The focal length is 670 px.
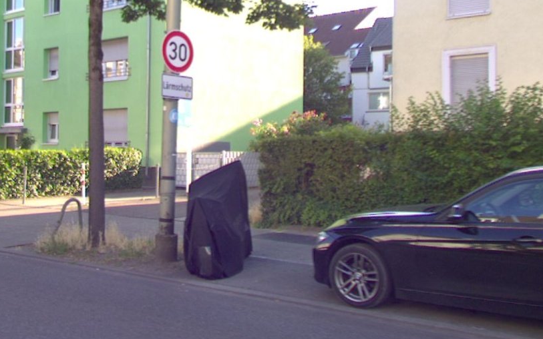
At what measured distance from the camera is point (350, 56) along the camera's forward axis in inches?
2542

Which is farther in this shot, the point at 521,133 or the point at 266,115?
the point at 266,115

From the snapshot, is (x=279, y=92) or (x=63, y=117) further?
(x=279, y=92)

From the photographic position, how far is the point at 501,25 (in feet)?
58.2

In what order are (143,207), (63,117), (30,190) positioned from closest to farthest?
(143,207)
(30,190)
(63,117)

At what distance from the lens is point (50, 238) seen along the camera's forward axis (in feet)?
32.8

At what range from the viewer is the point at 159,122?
2397cm

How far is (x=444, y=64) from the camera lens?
1855cm

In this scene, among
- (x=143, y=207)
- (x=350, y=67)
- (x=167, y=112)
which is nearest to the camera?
(x=143, y=207)

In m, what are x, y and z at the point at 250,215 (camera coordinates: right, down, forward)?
(-0.31, 0.61, 9.04)

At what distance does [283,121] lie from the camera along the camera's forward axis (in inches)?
1203

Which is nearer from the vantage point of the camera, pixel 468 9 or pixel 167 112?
pixel 468 9

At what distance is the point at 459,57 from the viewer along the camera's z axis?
18.5 m

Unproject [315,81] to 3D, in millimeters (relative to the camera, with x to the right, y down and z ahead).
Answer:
(3101, -6304, 49745)

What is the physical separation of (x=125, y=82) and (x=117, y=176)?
4486mm

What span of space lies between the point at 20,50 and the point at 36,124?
379cm

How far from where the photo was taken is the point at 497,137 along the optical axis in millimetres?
10133

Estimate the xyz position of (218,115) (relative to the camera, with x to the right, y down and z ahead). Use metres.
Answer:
(-2.16, -2.13, 26.55)

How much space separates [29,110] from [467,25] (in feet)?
61.8

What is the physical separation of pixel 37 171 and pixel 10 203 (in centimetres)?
202

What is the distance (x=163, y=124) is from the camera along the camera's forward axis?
23875 mm

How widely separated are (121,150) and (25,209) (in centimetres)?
684

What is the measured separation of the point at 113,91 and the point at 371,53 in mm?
35338
